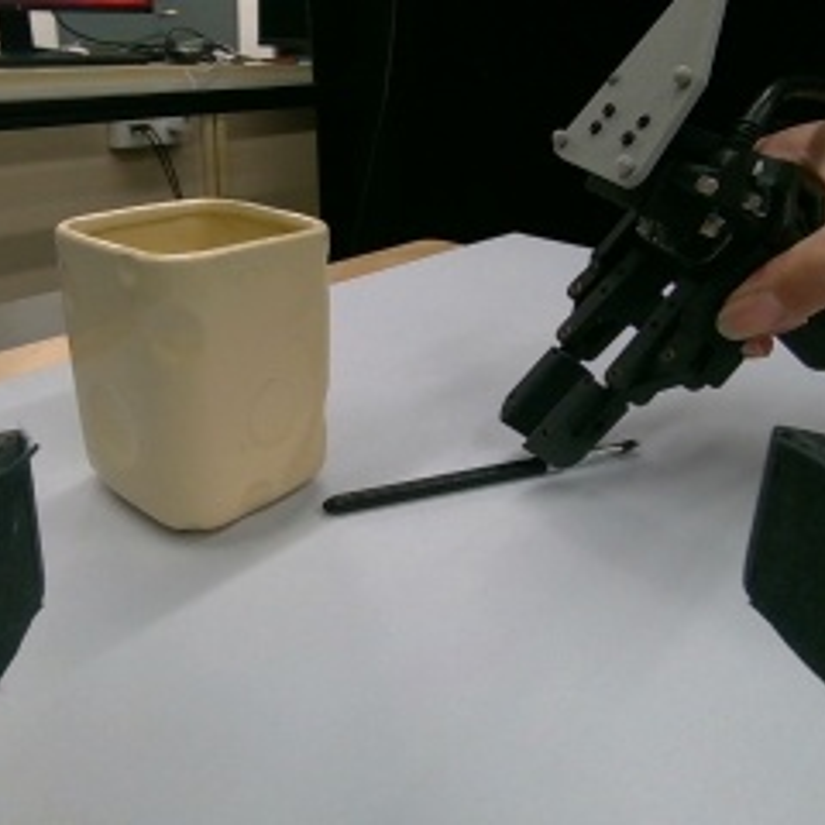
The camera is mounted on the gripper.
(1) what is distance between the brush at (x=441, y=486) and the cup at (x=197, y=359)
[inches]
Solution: 4.8
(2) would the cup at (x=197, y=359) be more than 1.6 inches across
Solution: yep
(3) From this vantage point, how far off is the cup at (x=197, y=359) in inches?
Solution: 9.7
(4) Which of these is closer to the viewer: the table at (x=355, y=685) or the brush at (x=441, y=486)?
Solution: table
